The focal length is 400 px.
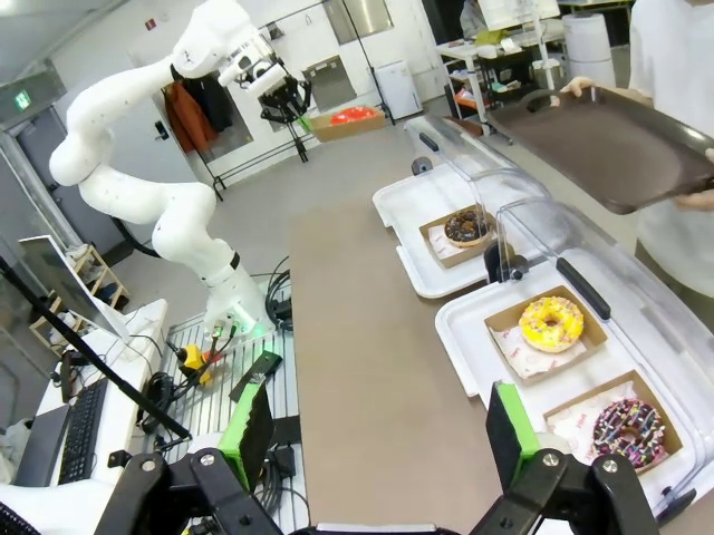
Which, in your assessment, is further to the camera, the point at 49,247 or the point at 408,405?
the point at 49,247

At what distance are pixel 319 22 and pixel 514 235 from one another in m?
3.981

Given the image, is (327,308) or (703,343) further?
(327,308)

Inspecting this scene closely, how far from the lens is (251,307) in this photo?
3.428 feet

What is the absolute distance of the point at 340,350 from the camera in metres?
0.706

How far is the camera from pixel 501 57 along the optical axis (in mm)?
2763

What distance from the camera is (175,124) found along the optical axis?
375.5 centimetres

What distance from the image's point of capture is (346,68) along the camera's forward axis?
3.937 metres

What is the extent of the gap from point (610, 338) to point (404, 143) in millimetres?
3246

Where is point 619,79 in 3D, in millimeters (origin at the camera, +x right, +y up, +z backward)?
(2792, 2117, -3309)

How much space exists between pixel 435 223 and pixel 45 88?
14.162 feet

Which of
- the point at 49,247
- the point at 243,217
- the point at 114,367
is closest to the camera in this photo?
the point at 49,247

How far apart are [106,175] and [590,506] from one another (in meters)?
1.010

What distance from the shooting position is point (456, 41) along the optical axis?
132.52 inches

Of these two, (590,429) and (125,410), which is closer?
(590,429)

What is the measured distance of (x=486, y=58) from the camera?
2.741 metres

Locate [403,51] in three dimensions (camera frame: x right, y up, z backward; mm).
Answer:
(491, 2465, -3927)

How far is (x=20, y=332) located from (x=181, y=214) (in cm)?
248.8

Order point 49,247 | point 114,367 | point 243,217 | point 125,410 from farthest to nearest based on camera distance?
point 243,217
point 114,367
point 125,410
point 49,247

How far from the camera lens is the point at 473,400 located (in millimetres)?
535

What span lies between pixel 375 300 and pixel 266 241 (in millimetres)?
2354

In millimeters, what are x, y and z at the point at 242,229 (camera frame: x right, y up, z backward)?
(-983, 415, -3339)

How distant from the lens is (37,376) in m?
2.171
